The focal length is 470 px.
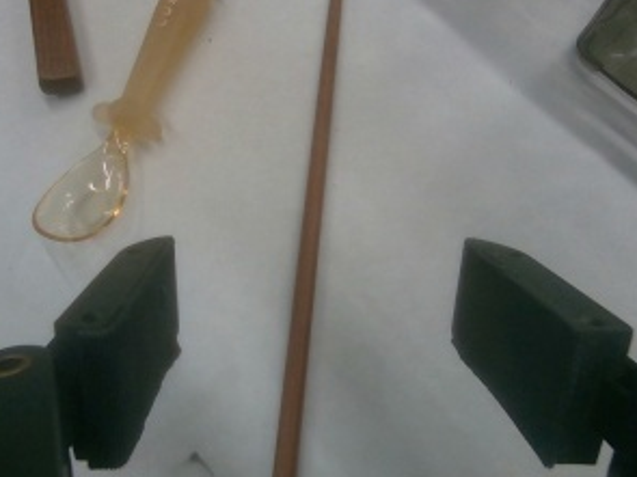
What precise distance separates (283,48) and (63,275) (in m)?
0.123

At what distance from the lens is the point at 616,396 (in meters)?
0.068

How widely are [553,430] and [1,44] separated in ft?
0.789

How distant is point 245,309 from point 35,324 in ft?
0.243

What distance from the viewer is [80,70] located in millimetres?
187

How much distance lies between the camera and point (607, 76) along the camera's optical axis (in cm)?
17.9

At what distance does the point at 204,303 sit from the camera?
0.158 metres

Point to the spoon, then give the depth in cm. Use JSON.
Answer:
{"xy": [109, 160], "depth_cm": 17.3}

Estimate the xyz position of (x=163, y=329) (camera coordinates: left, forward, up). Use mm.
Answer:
(29, 86, -17)

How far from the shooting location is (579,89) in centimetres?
18.3

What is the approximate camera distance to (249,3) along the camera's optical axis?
0.648ft

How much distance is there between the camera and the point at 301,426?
0.147m

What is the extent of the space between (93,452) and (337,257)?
10.7cm

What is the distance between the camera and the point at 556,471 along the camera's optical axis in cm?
13.9

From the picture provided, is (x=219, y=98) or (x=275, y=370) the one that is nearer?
(x=275, y=370)

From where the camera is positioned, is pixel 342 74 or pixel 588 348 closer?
pixel 588 348

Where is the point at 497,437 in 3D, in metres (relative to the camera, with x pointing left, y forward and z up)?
(-0.053, 0.146, -0.060)
